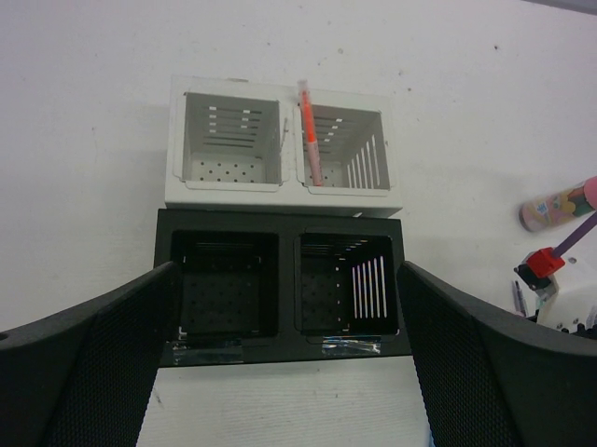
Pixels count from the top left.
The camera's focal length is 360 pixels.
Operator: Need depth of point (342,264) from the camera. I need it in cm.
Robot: 39.0
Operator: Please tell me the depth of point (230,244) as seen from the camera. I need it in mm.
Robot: 308
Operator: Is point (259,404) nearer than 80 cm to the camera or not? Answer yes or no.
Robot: Yes.
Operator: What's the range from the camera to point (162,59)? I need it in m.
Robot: 0.428
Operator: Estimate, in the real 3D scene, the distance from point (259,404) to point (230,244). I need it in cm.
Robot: 16.9
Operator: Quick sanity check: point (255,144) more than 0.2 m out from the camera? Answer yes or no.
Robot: Yes.
